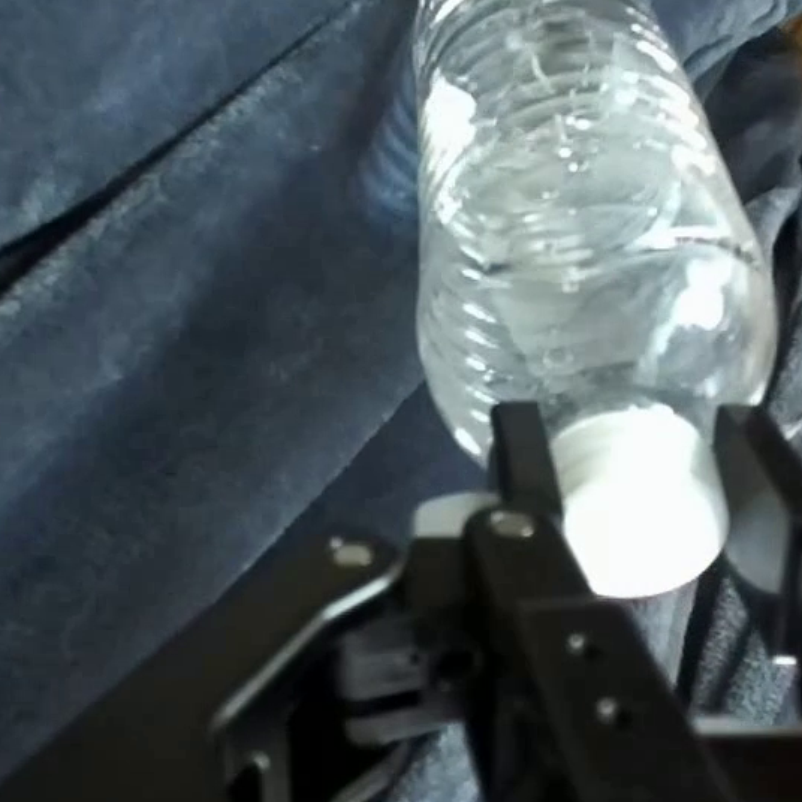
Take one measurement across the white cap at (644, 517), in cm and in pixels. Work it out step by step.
True size ≈ 2.7 cm
Opposite edges: (617, 410), (663, 592)
Size in the image = √((663 − 617)² + (592 − 410)²) = 188 px
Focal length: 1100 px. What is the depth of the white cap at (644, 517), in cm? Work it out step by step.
Depth = focal length × true size / size in the image = 1100 × 2.7 / 188 = 15.8 cm
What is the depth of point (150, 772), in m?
0.088
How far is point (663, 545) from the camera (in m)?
0.157
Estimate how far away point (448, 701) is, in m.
0.123
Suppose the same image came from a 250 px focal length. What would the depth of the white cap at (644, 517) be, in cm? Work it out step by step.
Depth = focal length × true size / size in the image = 250 × 2.7 / 188 = 3.6 cm
